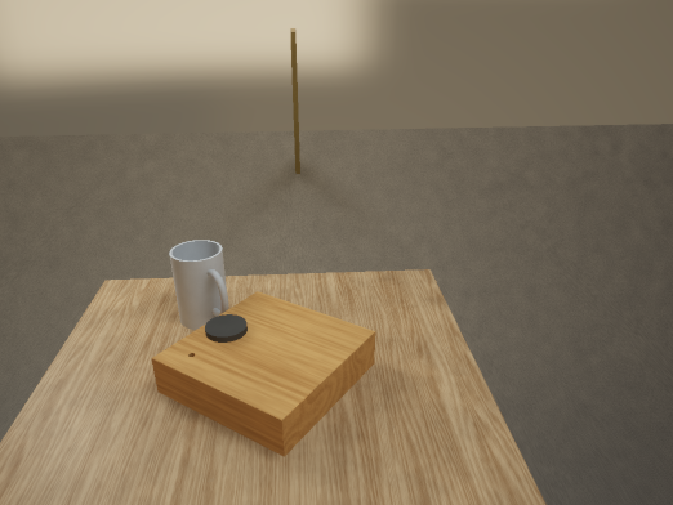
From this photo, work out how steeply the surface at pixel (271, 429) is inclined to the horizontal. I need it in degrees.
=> 90
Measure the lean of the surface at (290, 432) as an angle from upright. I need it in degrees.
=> 0
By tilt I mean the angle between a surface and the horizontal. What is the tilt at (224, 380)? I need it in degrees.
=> 0
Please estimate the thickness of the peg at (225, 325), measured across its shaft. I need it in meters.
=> 0.05
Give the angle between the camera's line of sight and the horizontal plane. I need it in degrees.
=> 25
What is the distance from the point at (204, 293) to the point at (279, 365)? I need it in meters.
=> 0.19
